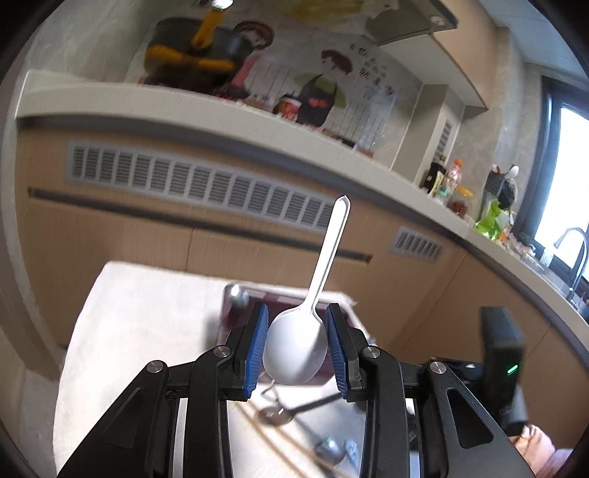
Q: What distance is the spot at <184, 88> from the camera at (inches)? Number only.
A: 16.6
Q: Estimate the distance between the camera and the white plastic spoon at <297, 345>. (Unit: inches) Number only.
A: 4.5
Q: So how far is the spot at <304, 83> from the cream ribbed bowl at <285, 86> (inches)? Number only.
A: cream ribbed bowl not found
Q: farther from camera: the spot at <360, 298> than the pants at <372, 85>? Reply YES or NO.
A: not in frame
